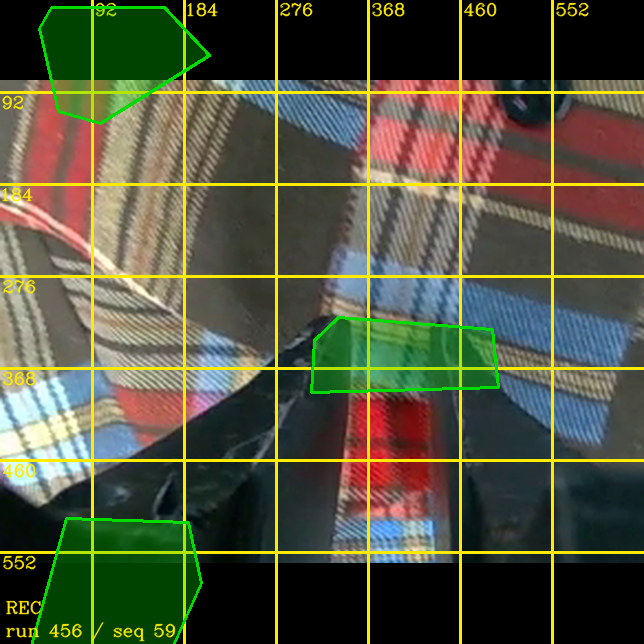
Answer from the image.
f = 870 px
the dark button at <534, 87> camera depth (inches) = 5.5
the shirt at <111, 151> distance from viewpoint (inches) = 6.2
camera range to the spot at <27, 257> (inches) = 7.7
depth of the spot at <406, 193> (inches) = 5.8
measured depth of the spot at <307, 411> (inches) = 4.7
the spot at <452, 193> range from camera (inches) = 5.8
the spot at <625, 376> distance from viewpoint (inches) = 6.7
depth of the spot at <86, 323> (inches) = 7.5
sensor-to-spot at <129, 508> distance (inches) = 2.9
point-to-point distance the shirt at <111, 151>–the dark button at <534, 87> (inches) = 3.0
